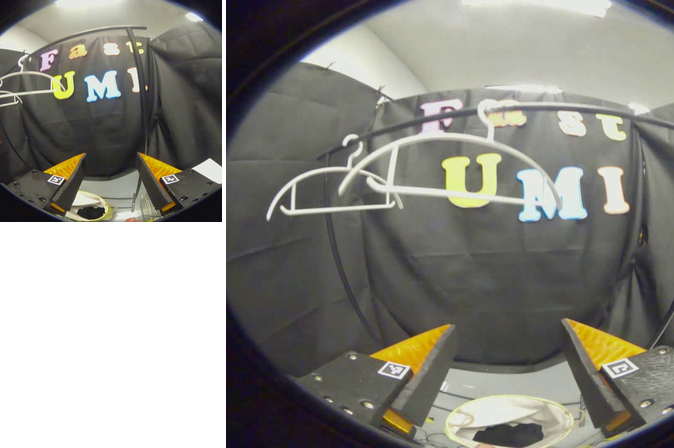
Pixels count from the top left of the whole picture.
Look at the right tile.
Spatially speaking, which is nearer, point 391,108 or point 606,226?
point 606,226

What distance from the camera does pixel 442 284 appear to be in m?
1.090

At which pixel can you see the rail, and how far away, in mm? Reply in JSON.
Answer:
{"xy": [545, 106], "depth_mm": 247}

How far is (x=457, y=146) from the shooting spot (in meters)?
1.042

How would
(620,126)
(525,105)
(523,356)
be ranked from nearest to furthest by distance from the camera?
(525,105) < (620,126) < (523,356)

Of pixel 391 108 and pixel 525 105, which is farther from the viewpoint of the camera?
pixel 391 108

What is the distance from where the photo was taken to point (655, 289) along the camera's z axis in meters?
0.574

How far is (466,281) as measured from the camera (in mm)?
1047

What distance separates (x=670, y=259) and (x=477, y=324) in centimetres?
121.2

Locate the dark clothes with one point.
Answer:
[508,434]

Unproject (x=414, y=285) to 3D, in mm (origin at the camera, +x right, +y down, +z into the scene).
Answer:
(-229, 415, 1141)

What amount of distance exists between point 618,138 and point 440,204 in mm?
1175

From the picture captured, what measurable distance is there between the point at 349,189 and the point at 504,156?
0.965m

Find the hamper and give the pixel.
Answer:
[537,412]

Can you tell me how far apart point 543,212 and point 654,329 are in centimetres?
105.5

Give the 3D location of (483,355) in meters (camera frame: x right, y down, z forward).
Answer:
(0.159, 1.055, 1.109)

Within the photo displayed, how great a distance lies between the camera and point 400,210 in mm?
1108

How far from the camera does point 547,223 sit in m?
0.907

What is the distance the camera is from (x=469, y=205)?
1.020m

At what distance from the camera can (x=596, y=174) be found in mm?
835
